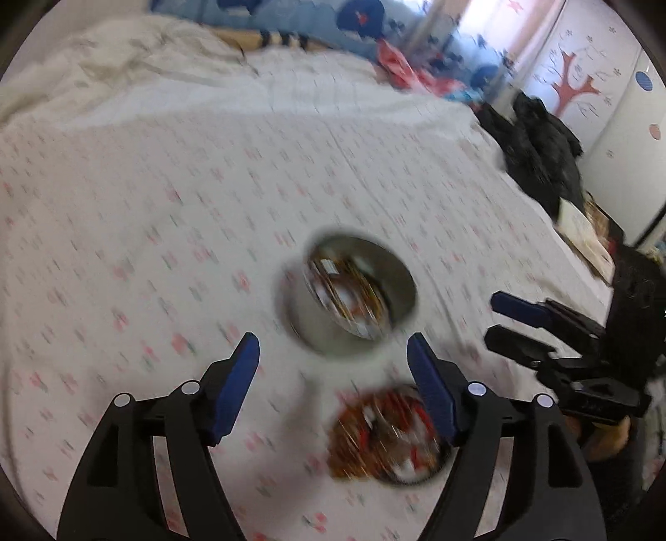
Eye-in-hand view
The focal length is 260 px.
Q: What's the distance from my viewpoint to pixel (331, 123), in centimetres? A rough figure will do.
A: 42 cm
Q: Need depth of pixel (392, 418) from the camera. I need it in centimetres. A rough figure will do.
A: 17 cm
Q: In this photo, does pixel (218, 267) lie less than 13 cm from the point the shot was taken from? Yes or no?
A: No
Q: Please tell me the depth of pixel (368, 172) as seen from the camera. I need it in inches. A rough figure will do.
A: 15 in
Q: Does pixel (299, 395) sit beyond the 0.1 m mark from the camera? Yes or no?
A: Yes
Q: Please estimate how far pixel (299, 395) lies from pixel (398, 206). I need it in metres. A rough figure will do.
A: 0.27 m
